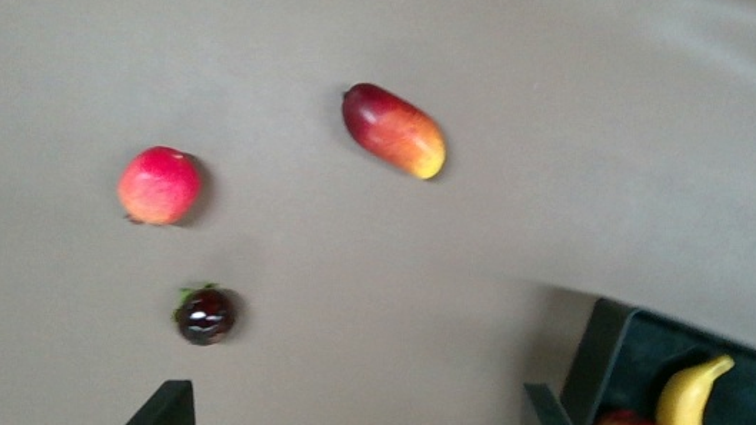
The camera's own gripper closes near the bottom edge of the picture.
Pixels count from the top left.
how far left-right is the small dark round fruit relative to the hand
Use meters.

0.180 m to the left

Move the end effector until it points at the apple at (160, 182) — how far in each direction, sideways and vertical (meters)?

0.216 m to the left, 0.048 m up

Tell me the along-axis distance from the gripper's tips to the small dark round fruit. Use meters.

0.391 m

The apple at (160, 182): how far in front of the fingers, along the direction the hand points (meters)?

0.380 m

